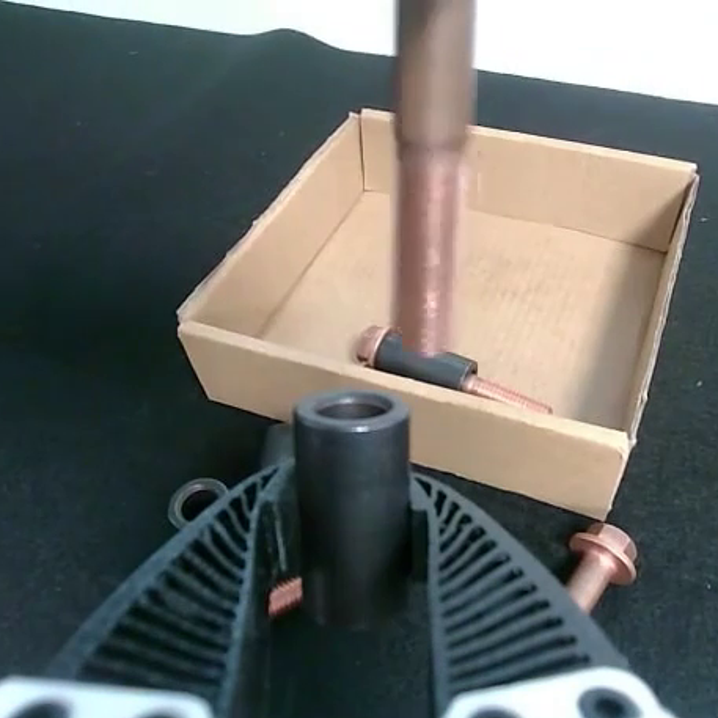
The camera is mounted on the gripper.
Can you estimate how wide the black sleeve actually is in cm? 1.9 cm or so.
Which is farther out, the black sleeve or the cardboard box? The cardboard box is deeper.
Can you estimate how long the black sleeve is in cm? Around 3.9 cm long.
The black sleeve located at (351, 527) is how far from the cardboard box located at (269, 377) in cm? Roughly 13.0 cm.
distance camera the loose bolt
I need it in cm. About 21.4 cm.
